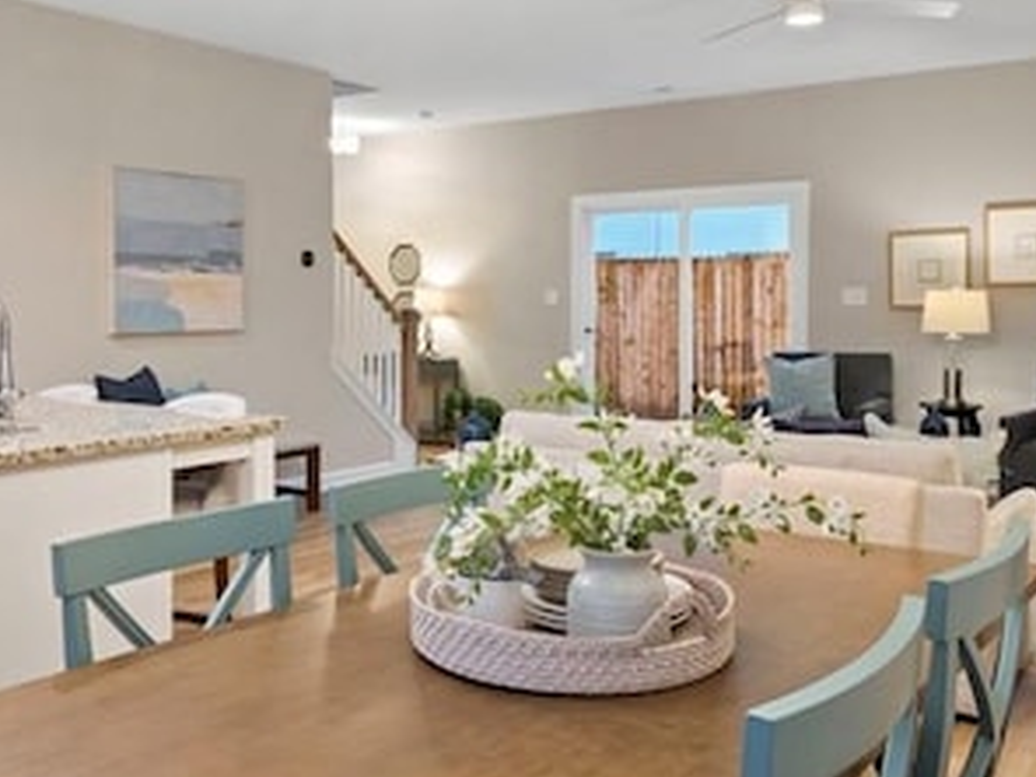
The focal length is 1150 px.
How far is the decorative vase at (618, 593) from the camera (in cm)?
152.3
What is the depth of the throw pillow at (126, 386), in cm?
533.6
